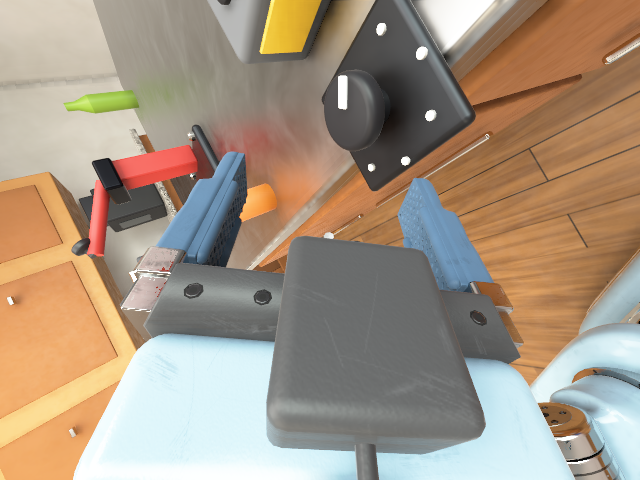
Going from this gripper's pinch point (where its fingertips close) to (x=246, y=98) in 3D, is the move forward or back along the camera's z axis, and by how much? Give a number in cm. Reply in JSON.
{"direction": "forward", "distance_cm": 13.9}

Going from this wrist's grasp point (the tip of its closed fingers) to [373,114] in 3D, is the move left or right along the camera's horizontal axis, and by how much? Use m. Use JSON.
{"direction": "right", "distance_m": 0.022}

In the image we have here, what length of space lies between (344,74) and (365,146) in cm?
3.6

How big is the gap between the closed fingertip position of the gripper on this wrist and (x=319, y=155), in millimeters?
87

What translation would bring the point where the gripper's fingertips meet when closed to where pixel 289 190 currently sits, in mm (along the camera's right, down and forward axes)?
(-40, -25, 146)

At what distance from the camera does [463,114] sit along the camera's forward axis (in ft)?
0.39

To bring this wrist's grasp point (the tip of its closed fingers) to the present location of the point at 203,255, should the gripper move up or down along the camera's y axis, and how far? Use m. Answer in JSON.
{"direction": "down", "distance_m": 0.037}

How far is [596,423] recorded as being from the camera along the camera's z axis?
384 millimetres

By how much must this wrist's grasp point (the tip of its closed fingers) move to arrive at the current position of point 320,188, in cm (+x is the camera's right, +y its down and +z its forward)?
(-0.4, -1.8, 9.6)

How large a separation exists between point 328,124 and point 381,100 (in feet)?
0.12

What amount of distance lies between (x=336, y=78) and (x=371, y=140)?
37mm

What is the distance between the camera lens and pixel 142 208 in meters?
1.88

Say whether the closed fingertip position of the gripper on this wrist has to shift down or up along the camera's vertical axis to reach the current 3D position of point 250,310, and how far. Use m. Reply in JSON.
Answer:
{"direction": "down", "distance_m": 0.050}

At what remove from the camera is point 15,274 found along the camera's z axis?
161.0 cm

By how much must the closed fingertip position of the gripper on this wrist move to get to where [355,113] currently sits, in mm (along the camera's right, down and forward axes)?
(14, -33, -20)

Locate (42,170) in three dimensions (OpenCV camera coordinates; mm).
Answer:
(-2350, -588, 2206)

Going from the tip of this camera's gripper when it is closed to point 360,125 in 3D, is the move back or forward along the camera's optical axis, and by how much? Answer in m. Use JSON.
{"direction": "back", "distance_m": 0.020}

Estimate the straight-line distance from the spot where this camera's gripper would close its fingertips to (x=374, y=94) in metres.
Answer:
0.05

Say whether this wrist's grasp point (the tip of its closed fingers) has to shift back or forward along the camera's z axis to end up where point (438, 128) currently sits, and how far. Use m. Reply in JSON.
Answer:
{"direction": "back", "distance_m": 0.025}

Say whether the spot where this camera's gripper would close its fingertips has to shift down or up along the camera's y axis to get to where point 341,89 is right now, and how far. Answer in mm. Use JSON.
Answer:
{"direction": "up", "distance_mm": 45}
